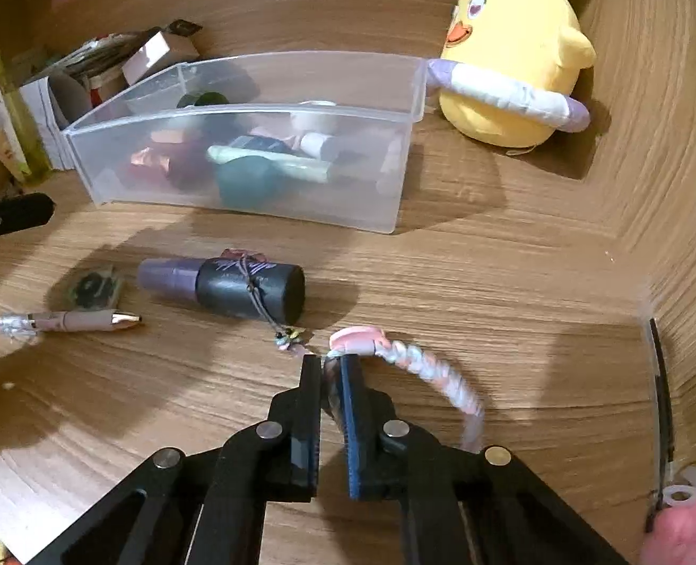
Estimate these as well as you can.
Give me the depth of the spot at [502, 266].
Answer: The scene depth at the spot at [502, 266] is 6.7 inches.
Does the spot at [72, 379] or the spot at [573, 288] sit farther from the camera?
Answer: Between the spot at [72, 379] and the spot at [573, 288], the one lying at greater depth is the spot at [573, 288].
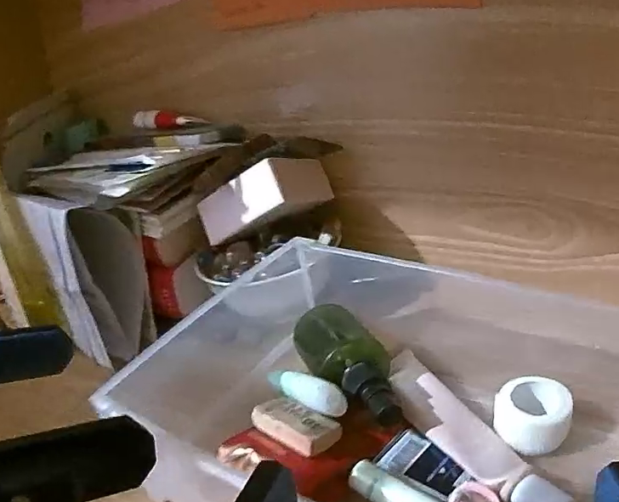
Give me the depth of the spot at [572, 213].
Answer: The scene depth at the spot at [572, 213] is 12.5 inches.
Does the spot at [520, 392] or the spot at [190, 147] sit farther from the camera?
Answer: Between the spot at [520, 392] and the spot at [190, 147], the one lying at greater depth is the spot at [190, 147].
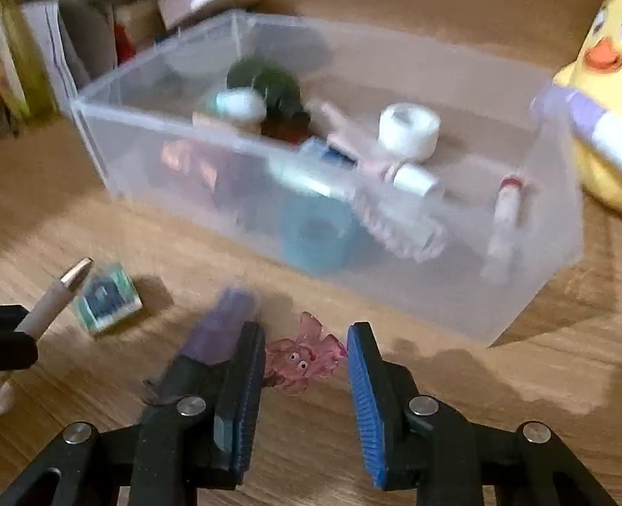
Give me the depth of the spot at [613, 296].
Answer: The scene depth at the spot at [613, 296] is 6.7 inches.
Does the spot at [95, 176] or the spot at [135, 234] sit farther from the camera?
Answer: Between the spot at [95, 176] and the spot at [135, 234], the one lying at greater depth is the spot at [95, 176].
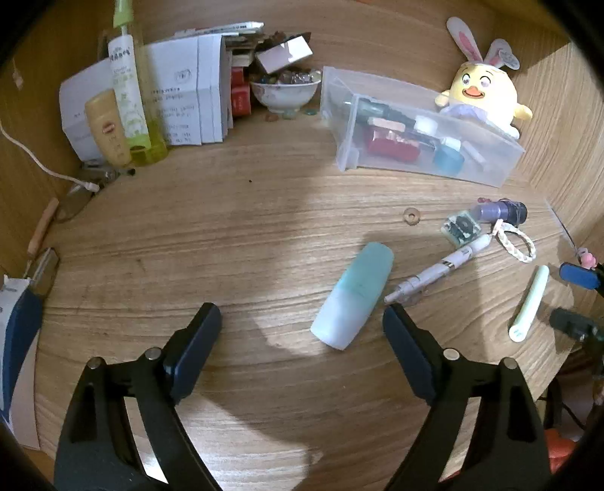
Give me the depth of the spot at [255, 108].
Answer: The scene depth at the spot at [255, 108] is 12.6 inches.
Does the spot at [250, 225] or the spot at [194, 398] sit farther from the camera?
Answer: Between the spot at [250, 225] and the spot at [194, 398], the one lying at greater depth is the spot at [250, 225].
